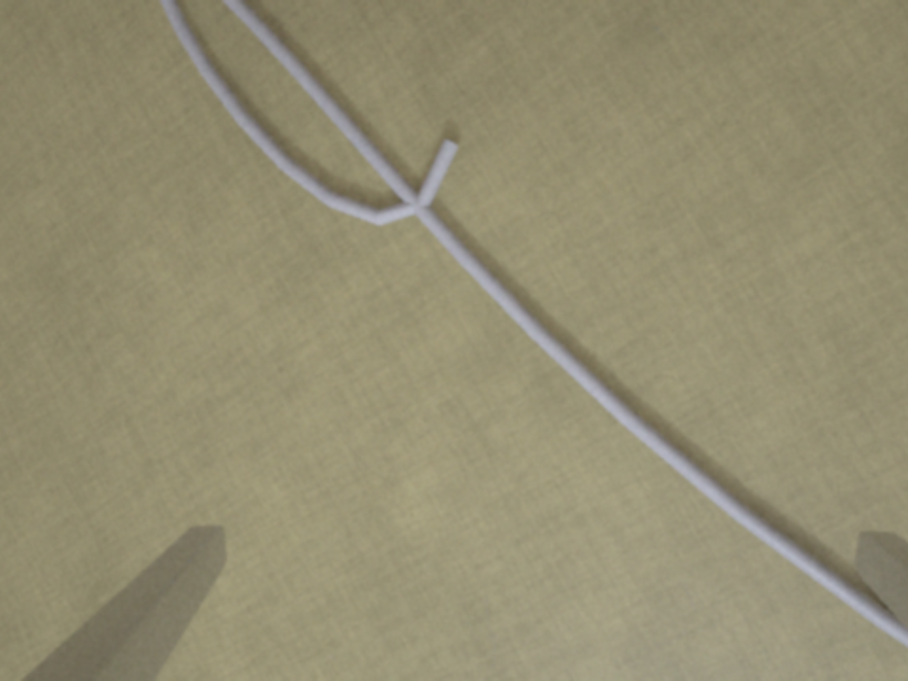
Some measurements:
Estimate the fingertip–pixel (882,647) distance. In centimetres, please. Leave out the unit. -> 14
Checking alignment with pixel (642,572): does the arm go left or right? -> right
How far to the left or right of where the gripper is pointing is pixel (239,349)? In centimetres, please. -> 10 to the left
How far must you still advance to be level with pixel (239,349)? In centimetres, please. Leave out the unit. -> 13
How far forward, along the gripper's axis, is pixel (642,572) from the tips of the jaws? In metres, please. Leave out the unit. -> 0.08
